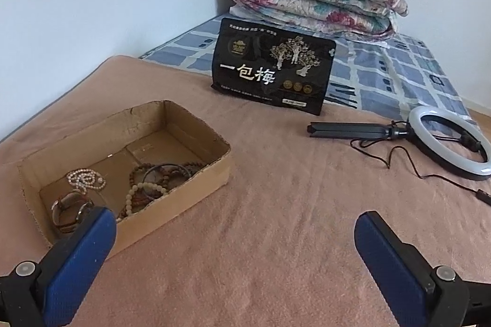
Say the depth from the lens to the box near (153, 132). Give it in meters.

About 0.473 m

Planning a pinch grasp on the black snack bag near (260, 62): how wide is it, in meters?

About 0.150 m

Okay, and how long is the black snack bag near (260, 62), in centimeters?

About 23.3 cm

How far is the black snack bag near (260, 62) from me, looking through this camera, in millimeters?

About 561 mm

